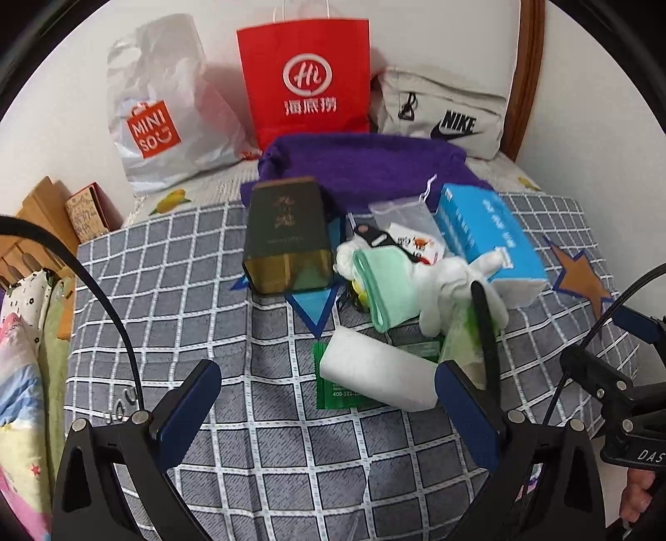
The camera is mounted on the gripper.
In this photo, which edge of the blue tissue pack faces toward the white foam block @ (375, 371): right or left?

Left.

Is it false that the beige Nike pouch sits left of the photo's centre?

Yes.

